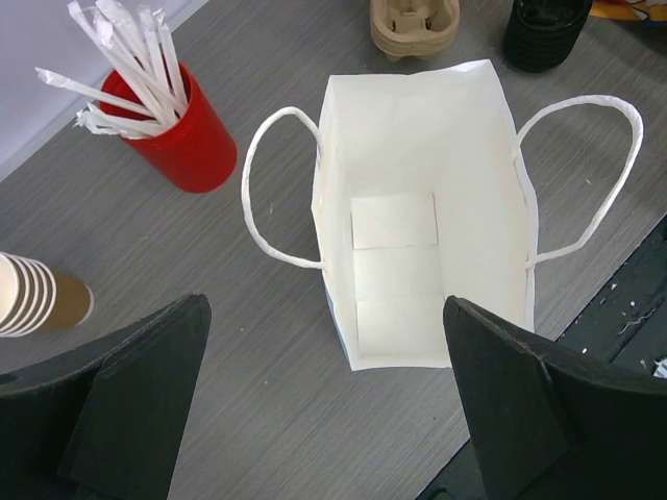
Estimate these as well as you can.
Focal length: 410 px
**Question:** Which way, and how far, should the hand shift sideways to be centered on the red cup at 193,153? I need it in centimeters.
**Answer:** left: 15.9 centimeters

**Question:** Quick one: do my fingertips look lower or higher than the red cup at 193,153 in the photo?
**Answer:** lower

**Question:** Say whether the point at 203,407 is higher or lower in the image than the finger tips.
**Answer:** lower

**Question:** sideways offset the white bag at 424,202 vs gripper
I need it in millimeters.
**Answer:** right: 125 millimeters

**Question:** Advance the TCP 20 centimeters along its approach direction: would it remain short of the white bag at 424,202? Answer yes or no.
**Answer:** yes

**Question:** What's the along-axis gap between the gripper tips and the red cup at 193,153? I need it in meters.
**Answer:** 0.314 meters

